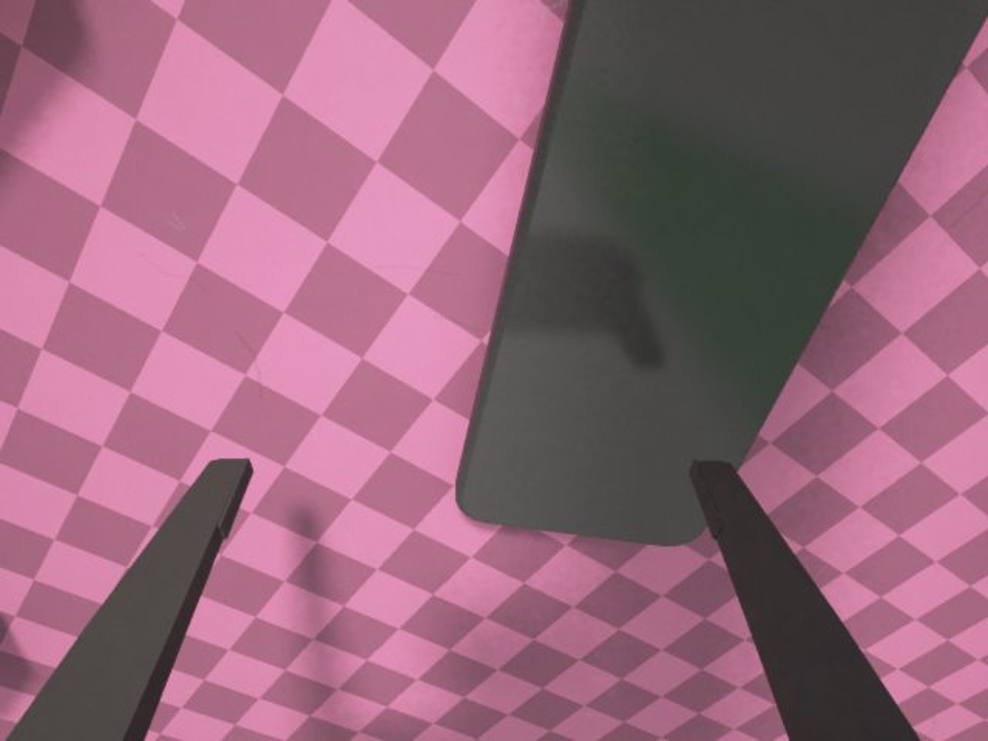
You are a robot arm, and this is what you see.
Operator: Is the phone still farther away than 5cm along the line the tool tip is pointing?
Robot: No
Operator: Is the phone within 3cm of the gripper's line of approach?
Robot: No
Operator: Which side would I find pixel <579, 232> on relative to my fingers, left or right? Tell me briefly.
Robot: Easy: right.
